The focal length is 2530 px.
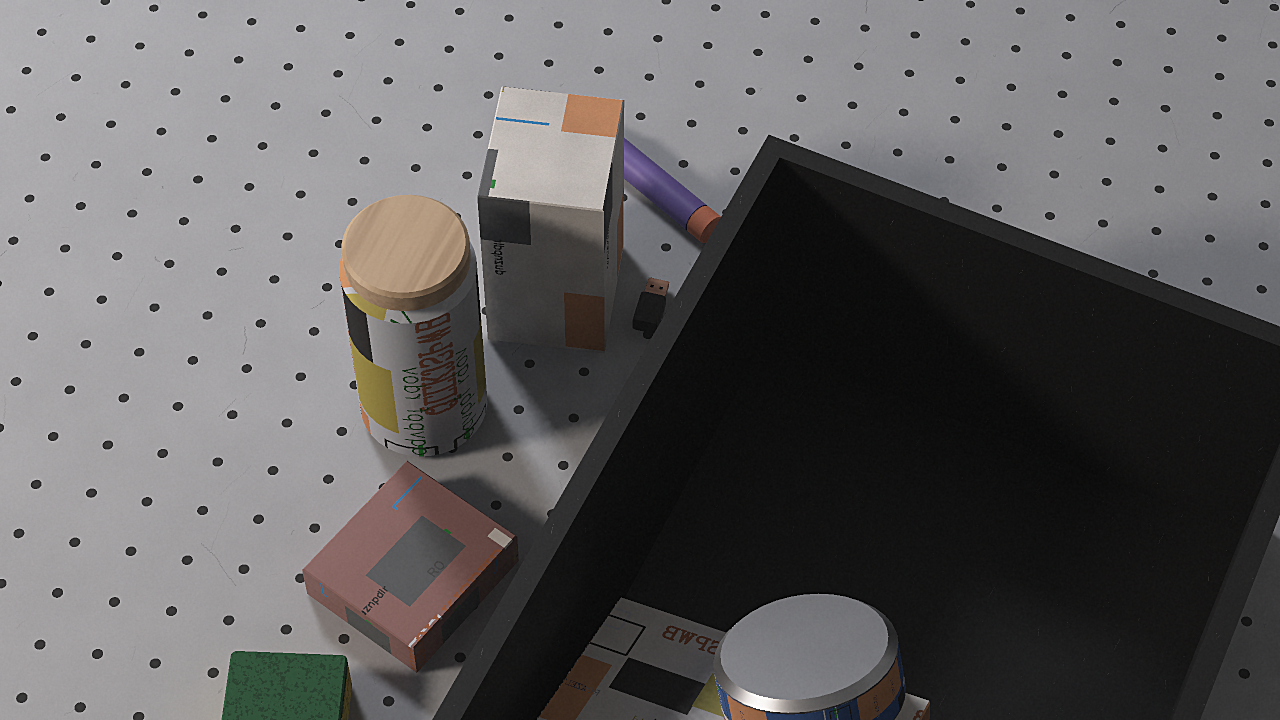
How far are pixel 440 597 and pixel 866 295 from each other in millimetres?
272

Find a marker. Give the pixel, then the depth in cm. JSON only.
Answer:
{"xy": [668, 194], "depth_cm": 144.4}

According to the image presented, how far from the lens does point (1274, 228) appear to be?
1.457 metres

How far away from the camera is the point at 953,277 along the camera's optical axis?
128.0 cm

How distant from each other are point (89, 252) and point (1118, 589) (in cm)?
60.3

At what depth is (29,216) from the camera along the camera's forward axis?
1.454 m

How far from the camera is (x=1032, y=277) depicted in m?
1.251

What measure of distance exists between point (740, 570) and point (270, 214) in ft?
1.159

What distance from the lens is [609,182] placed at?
130.7 cm

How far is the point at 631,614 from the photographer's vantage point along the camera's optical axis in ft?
4.029

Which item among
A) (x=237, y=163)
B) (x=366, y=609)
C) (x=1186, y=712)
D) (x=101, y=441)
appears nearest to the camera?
(x=1186, y=712)

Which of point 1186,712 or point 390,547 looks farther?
point 390,547

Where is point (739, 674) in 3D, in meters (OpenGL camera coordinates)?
(0.045, -0.142, -1.140)

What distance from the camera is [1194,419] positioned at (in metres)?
1.282

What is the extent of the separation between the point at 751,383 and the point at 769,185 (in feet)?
0.519

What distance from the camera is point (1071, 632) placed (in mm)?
1308

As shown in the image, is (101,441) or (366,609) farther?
(101,441)

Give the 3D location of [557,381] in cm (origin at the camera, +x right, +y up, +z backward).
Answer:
(-4.5, -1.2, -139.4)
